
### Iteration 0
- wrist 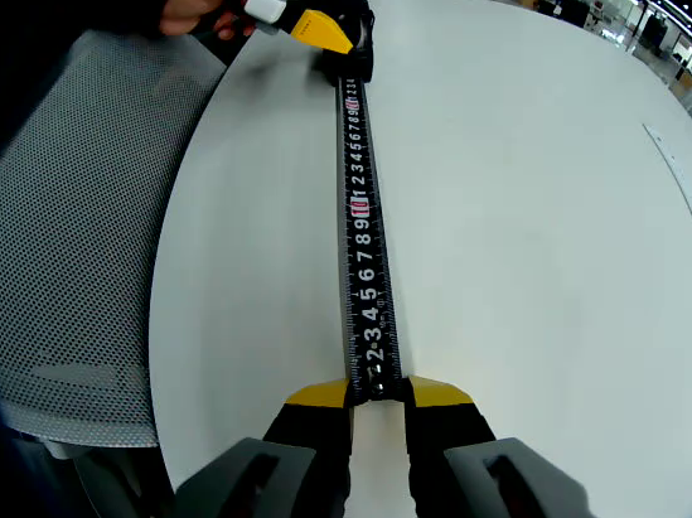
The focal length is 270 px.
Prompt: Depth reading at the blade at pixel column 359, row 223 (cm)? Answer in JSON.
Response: {"estimate_cm": 13.9}

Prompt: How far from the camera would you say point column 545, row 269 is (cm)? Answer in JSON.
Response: {"estimate_cm": 12.9}

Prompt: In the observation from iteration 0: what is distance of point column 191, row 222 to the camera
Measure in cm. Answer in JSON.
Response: {"estimate_cm": 18.1}


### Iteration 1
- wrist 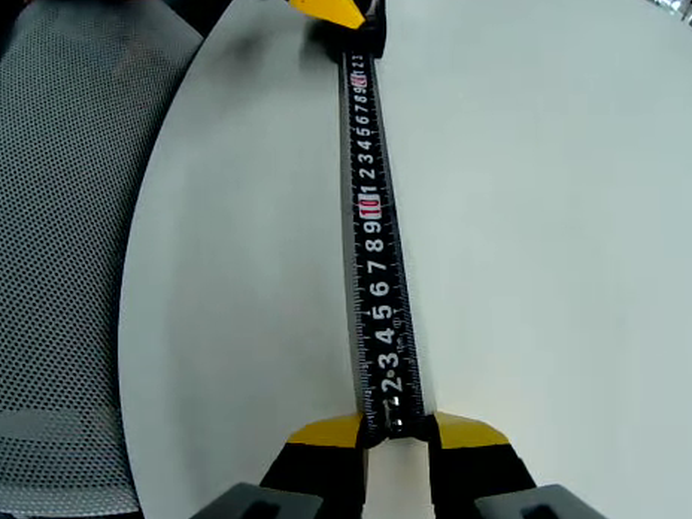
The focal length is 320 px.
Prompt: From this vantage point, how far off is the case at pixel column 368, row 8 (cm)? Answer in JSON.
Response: {"estimate_cm": 16.7}

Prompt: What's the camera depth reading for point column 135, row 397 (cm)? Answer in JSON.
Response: {"estimate_cm": 14.3}

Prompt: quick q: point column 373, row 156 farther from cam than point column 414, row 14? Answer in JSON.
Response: {"estimate": false}


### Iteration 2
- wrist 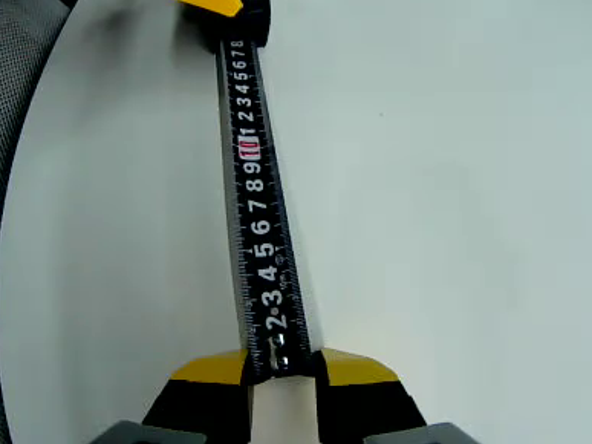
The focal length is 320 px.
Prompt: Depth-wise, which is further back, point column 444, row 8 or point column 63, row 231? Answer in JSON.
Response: {"estimate": "point column 444, row 8"}

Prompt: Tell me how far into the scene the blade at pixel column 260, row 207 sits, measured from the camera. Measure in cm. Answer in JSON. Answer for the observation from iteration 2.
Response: {"estimate_cm": 13.0}

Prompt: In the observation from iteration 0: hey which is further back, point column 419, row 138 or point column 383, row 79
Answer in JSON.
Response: {"estimate": "point column 383, row 79"}

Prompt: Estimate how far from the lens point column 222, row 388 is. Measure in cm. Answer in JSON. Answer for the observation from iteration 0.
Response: {"estimate_cm": 13.5}

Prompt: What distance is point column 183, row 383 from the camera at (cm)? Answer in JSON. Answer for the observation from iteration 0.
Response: {"estimate_cm": 13.9}

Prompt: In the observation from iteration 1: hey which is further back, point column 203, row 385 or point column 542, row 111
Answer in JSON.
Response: {"estimate": "point column 542, row 111"}

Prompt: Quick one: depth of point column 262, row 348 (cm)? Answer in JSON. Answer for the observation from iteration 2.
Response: {"estimate_cm": 11.0}

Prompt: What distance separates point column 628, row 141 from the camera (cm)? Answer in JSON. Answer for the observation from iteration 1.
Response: {"estimate_cm": 15.0}

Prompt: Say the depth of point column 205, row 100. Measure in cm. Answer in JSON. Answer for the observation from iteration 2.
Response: {"estimate_cm": 17.1}

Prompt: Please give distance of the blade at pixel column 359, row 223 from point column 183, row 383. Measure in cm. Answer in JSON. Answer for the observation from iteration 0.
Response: {"estimate_cm": 15.3}

